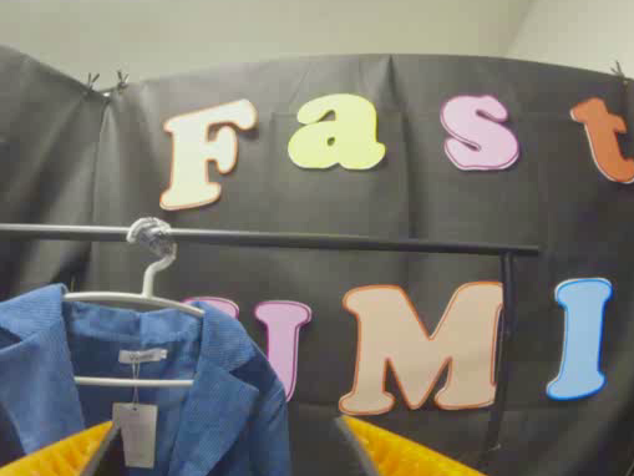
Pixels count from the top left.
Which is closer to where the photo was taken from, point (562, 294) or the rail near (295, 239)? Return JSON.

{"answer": "rail near (295, 239)"}

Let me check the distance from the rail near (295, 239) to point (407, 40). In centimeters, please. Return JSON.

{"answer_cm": 138.7}

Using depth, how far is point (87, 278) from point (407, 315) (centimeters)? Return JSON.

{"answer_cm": 81.8}

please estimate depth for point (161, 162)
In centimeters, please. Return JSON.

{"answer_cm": 102.1}

